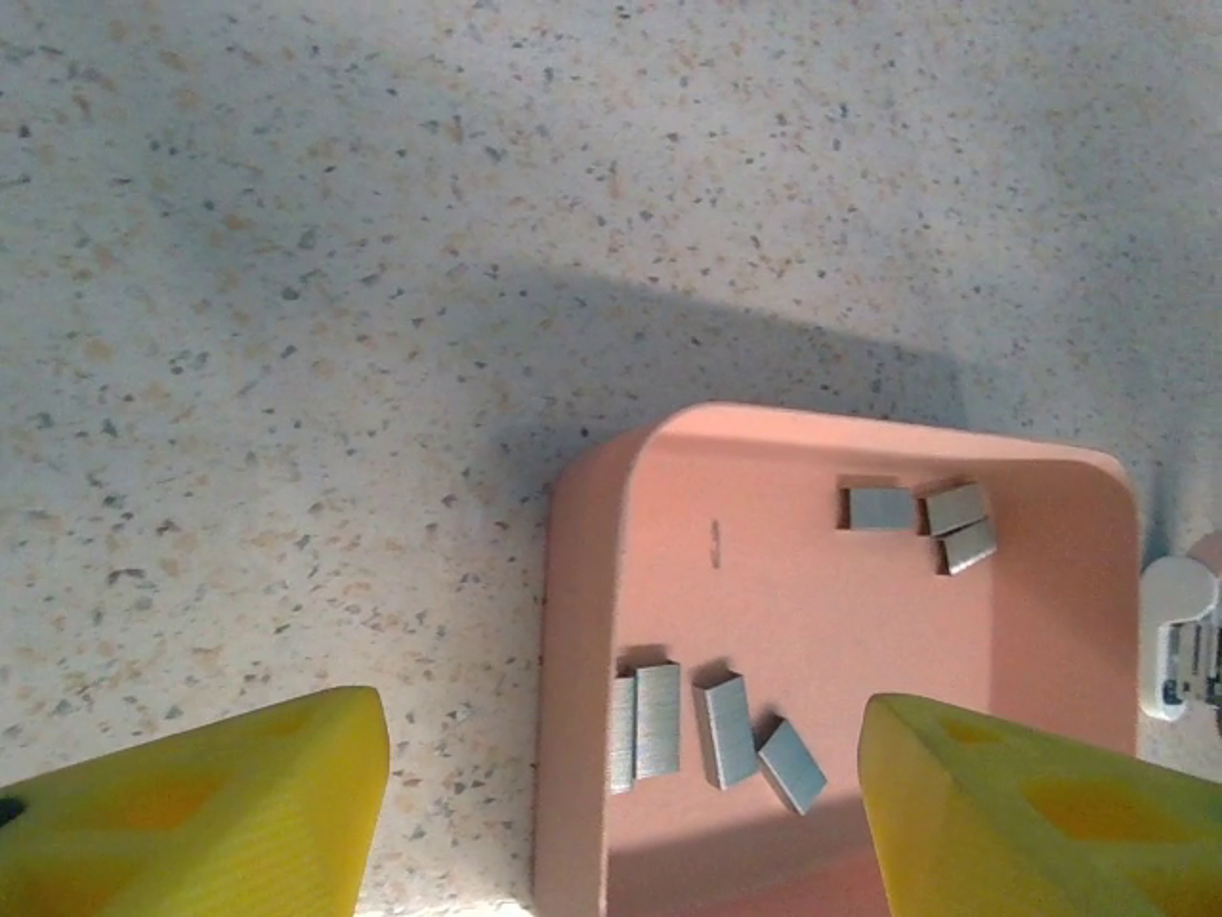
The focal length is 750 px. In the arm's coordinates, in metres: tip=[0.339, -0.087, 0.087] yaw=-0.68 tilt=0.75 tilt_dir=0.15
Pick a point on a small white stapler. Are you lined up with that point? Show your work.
Small white stapler: pixel (1182, 648)
Going straight down, the gripper lands at: (434, 634)
Error right in the picture ≈ 0.298 m
Error up in the picture ≈ -0.030 m
Picture right, in the arm's axes = (cos(yaw), sin(yaw)) = (cos(-0.68), sin(-0.68)) = (0.778, -0.629)
Picture up, in the arm's axes = (-sin(yaw), cos(yaw)) = (0.629, 0.778)
Move = error right * picture right + error up * picture up = 0.298 * (0.778, -0.629) + (-0.030) * (0.629, 0.778) = (0.213, -0.211) m
New position = tip + move = (0.339, -0.087) + (0.213, -0.211) = (0.552, -0.298) m
Length of the move = sqrt(0.213^2 + (-0.211)^2) = 0.300 m
Lined up (within 0.02 m)? 0.300 >= 0.02, so no
